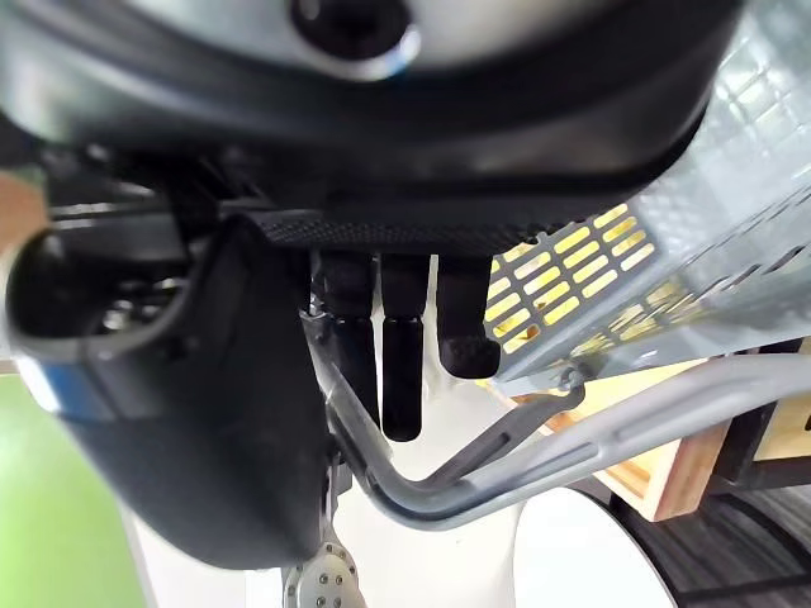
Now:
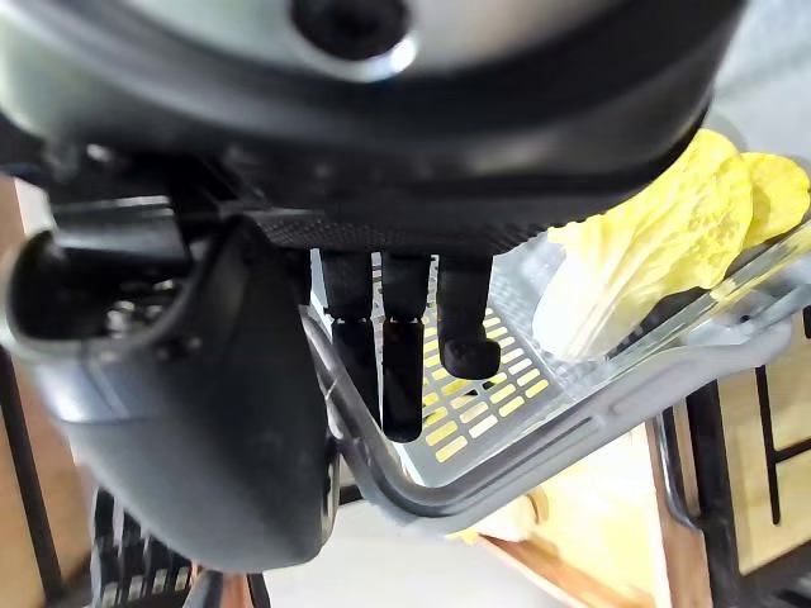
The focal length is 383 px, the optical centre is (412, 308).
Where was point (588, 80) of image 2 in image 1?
on the gripper
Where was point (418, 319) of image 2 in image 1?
on the gripper
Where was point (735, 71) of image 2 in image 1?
out of view
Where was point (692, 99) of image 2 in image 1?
on the gripper
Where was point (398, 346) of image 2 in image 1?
moved
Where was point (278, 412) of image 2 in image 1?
on the gripper
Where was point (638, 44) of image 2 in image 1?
on the gripper
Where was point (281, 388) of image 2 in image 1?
on the gripper
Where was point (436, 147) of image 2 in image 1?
on the gripper
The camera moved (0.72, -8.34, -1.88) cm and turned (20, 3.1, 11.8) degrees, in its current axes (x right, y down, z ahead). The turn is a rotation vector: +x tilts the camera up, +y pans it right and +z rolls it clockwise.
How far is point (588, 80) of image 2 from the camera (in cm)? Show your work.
Match in image 1: it moves with the camera, so can't triangulate
Estimated depth ~ 4.2 cm
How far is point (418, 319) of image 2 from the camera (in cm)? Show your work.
Match in image 1: it moves with the camera, so can't triangulate
Estimated depth ~ 14.9 cm
